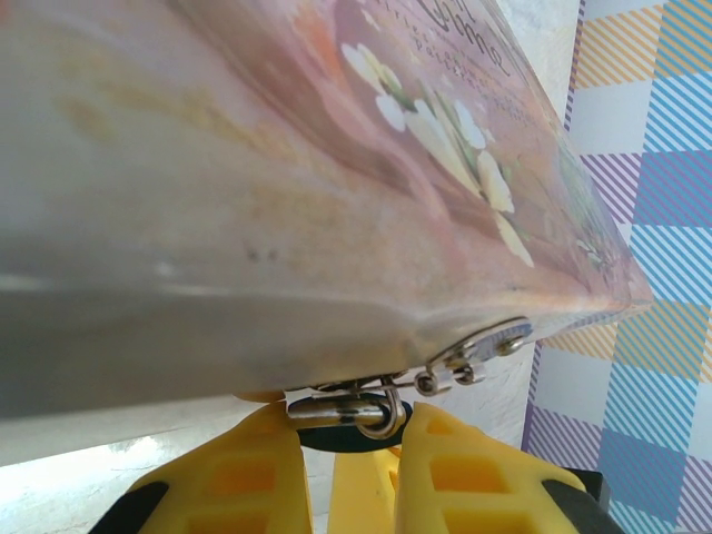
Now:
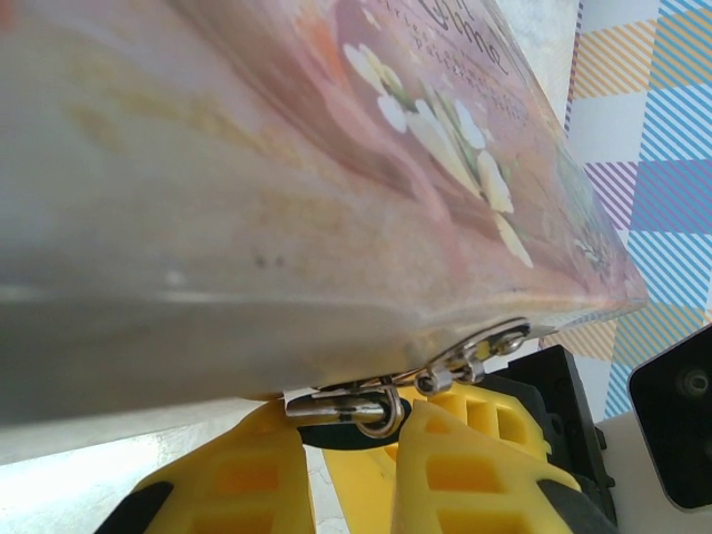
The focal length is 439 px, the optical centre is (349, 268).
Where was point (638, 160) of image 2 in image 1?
[642, 151]
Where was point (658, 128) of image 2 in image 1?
[663, 118]
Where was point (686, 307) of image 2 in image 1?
[692, 304]
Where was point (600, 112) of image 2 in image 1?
[602, 102]
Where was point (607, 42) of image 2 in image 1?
[611, 30]
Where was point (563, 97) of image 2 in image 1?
[564, 86]
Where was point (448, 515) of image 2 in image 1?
on the gripper
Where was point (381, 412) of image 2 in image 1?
moved
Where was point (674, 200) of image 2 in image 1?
[679, 193]
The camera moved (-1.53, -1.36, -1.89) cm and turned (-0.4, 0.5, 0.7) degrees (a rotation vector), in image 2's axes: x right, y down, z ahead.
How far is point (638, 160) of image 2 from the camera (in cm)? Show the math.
Match in image 1: (642, 151)
Lens distortion: small
Without the rotation = (642, 151) rotated by (0.4, -0.5, -0.7) degrees = (636, 145)
Shift in y = 145 - 160 = -15 px
Pixels from centre = 145 - 268 = -123 px
Depth = (focal length * move down - pixels from centre * move ahead) / shift = (439 * (-1.36) - (-123) * (-1.89)) / (-15) = (-597.04 - 232.47) / (-15) = -829.51 / (-15) = 55.3 cm
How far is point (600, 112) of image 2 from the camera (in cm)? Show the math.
Match in image 1: (602, 102)
Lens distortion: small
Without the rotation = (602, 102) rotated by (0.4, -0.5, -0.7) degrees = (596, 96)
Shift in y = 96 - 112 = -16 px
Pixels from centre = 96 - 268 = -172 px
Depth = (focal length * move down - pixels from centre * move ahead) / shift = (439 * (-1.36) - (-172) * (-1.89)) / (-16) = (-597.04 - 325.08) / (-16) = -922.12 / (-16) = 57.6 cm
